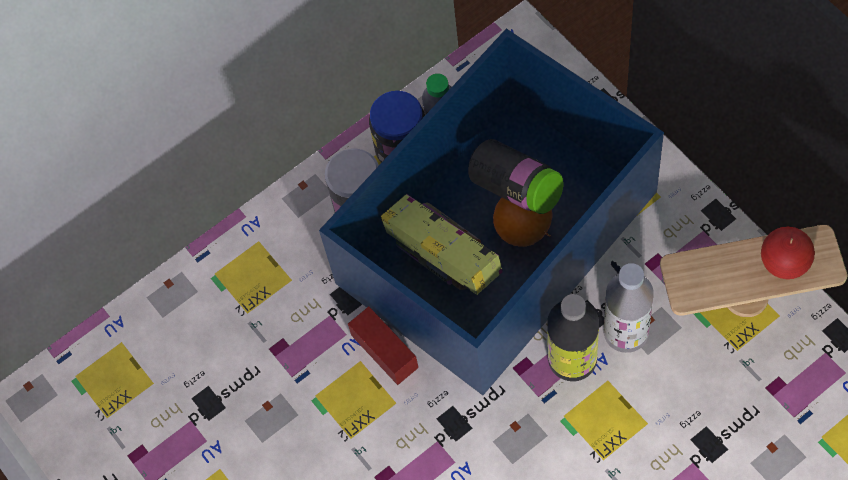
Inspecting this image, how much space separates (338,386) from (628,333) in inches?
15.35

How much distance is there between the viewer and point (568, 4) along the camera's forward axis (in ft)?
10.965

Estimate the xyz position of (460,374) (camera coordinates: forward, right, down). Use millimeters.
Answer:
(2132, 48, 176)

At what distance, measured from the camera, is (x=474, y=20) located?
334.3cm

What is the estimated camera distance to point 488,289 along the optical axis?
219.7cm

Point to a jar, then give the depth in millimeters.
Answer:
[515,176], 2106 millimeters

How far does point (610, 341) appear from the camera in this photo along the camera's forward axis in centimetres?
213.6

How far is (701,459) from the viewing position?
6.814 feet

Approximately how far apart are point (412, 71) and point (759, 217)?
0.648 meters

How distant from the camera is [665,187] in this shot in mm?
2245

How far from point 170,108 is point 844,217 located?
1.048m

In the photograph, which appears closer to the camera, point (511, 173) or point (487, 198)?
point (511, 173)

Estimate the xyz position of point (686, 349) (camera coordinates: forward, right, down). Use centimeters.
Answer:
(214.2, 34.6, 14.4)

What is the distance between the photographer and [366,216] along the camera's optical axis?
214.3cm

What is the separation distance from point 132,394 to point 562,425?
0.574m

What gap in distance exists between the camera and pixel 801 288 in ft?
6.778

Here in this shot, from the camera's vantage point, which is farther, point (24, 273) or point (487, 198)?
point (24, 273)

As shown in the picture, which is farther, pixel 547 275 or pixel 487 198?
pixel 487 198
